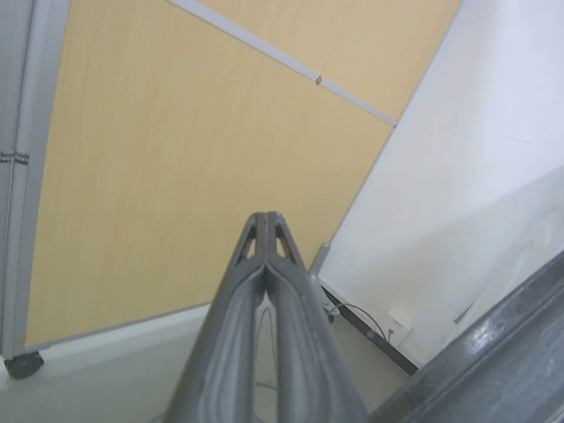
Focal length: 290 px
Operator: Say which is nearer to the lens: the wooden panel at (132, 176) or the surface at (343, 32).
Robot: The wooden panel at (132, 176) is closer to the camera.
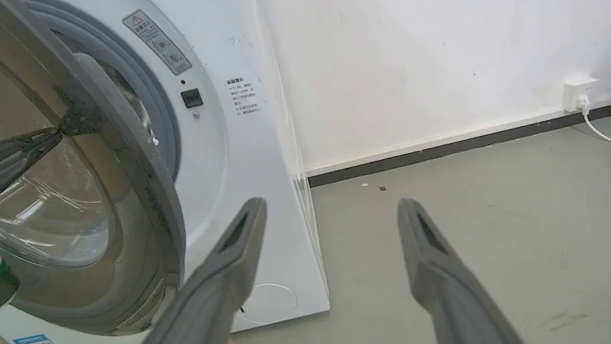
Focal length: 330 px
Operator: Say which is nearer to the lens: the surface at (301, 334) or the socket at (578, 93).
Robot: The surface at (301, 334) is closer to the camera.
